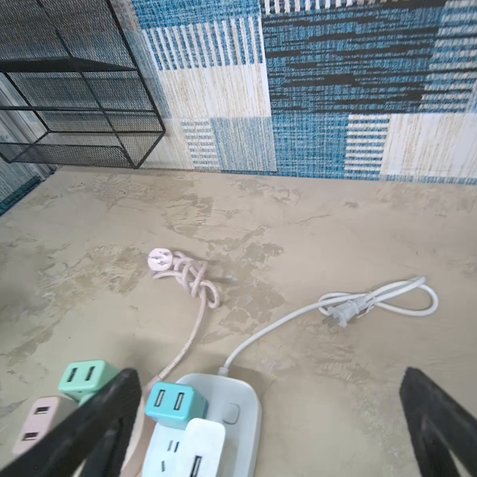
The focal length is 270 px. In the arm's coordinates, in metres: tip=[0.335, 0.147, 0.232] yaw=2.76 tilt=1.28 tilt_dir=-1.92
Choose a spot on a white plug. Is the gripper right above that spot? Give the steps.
White plug: pixel (205, 443)
Going straight down, the gripper lands: below the picture
Gap right in the picture ≈ -0.062 m
Gap up in the picture ≈ 0.013 m
Picture right, in the arm's axes = (cos(yaw), sin(yaw)) = (cos(2.76), sin(2.76)) = (-0.928, 0.372)
Picture up, in the arm's axes = (-sin(yaw), cos(yaw)) = (-0.372, -0.928)
Move = gap right · picture right + gap up · picture up = -0.062 · (-0.928, 0.372) + 0.013 · (-0.372, -0.928) = (0.053, -0.035) m
New position = tip + move = (0.335, 0.147) + (0.053, -0.035) = (0.388, 0.112) m
Distance to move = √(0.053² + (-0.035)²) = 0.064 m
Lined up (within 0.02 m)? 0.064 ≥ 0.02, so no
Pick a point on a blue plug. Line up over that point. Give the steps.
Blue plug: pixel (174, 404)
Going straight down, the gripper lands: below the picture
Gap right in the picture ≈ -0.095 m
Gap up in the picture ≈ 0.041 m
Picture right, in the arm's axes = (cos(yaw), sin(yaw)) = (cos(2.76), sin(2.76)) = (-0.928, 0.372)
Picture up, in the arm's axes = (-sin(yaw), cos(yaw)) = (-0.372, -0.928)
Move = gap right · picture right + gap up · picture up = -0.095 · (-0.928, 0.372) + 0.041 · (-0.372, -0.928) = (0.073, -0.073) m
New position = tip + move = (0.335, 0.147) + (0.073, -0.073) = (0.408, 0.074) m
Distance to move = √(0.073² + (-0.073)²) = 0.103 m
Lined up already (within 0.02 m)? 0.103 ≥ 0.02, so no
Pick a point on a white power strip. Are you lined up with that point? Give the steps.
White power strip: pixel (250, 412)
Going straight down, the gripper lands: below the picture
Gap right in the picture ≈ -0.037 m
Gap up in the picture ≈ 0.044 m
Picture right, in the arm's axes = (cos(yaw), sin(yaw)) = (cos(2.76), sin(2.76)) = (-0.928, 0.372)
Picture up, in the arm's axes = (-sin(yaw), cos(yaw)) = (-0.372, -0.928)
Move = gap right · picture right + gap up · picture up = -0.037 · (-0.928, 0.372) + 0.044 · (-0.372, -0.928) = (0.018, -0.055) m
New position = tip + move = (0.335, 0.147) + (0.018, -0.055) = (0.353, 0.092) m
Distance to move = √(0.018² + (-0.055)²) = 0.058 m
Lined up (within 0.02 m)? 0.058 ≥ 0.02, so no
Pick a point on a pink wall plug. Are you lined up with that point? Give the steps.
Pink wall plug: pixel (158, 259)
Going straight down, the gripper lands: below the picture
Gap right in the picture ≈ -0.182 m
Gap up in the picture ≈ 0.237 m
Picture right, in the arm's axes = (cos(yaw), sin(yaw)) = (cos(2.76), sin(2.76)) = (-0.928, 0.372)
Picture up, in the arm's axes = (-sin(yaw), cos(yaw)) = (-0.372, -0.928)
Move = gap right · picture right + gap up · picture up = -0.182 · (-0.928, 0.372) + 0.237 · (-0.372, -0.928) = (0.081, -0.288) m
New position = tip + move = (0.335, 0.147) + (0.081, -0.288) = (0.416, -0.141) m
Distance to move = √(0.081² + (-0.288)²) = 0.299 m
Lined up (within 0.02 m)? 0.299 ≥ 0.02, so no
